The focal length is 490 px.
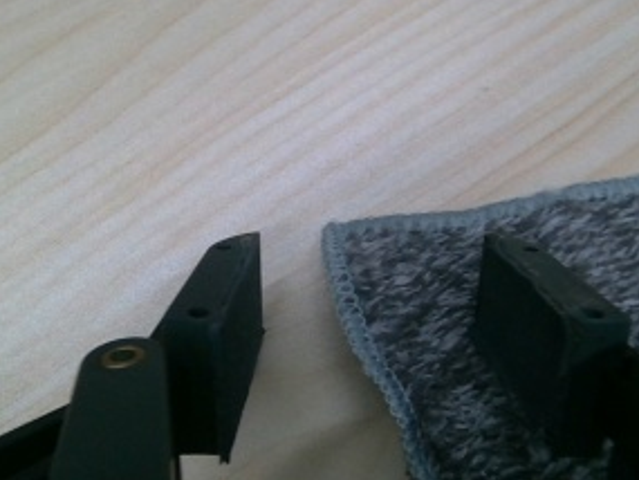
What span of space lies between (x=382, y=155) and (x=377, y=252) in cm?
3.7

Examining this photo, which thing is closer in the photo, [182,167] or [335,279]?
[335,279]

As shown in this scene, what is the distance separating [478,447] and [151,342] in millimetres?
58

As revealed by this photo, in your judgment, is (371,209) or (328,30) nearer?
(371,209)

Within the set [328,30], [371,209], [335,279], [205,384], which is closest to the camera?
[205,384]

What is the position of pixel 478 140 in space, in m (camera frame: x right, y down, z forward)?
(0.041, -0.026, 0.125)

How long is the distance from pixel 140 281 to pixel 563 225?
0.310ft

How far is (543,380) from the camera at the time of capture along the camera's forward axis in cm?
7.4

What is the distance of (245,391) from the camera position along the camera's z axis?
0.082 meters

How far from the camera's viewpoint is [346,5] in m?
0.143

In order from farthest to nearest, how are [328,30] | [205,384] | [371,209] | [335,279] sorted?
1. [328,30]
2. [371,209]
3. [335,279]
4. [205,384]

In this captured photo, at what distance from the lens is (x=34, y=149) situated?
5.08 inches

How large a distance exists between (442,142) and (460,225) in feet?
0.113

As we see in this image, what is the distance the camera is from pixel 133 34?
142 mm

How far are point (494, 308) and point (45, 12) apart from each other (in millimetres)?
150

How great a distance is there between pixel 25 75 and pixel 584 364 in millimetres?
153

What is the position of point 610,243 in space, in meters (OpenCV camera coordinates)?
(0.059, 0.001, 0.097)

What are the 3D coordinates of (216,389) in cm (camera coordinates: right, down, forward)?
(-1.5, 2.2, 7.1)

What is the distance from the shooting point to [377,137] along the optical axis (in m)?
0.127

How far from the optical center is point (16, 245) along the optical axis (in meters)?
0.120

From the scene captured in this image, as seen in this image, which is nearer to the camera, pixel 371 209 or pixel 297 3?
pixel 371 209

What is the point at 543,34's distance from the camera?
5.38 inches

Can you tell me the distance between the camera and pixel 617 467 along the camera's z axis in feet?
0.221
